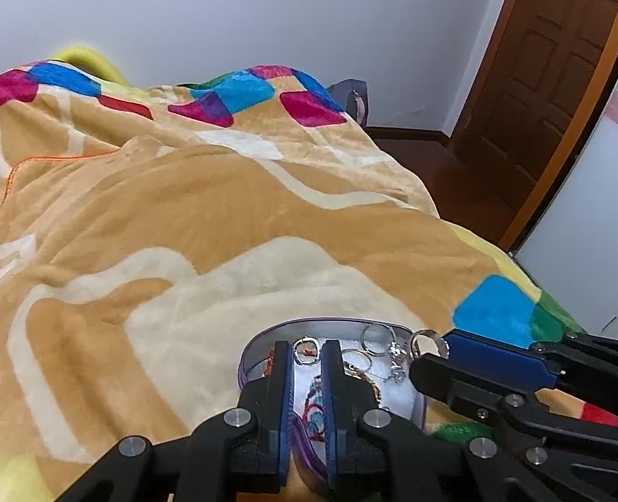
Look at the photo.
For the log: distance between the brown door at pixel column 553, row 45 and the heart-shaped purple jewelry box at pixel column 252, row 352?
They're about 198.9 cm apart.
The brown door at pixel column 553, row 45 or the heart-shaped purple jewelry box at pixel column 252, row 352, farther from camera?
I'd go with the brown door.
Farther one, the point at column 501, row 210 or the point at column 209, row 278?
The point at column 501, row 210 is deeper.
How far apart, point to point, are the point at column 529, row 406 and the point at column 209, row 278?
Best guess: 19.8 cm.
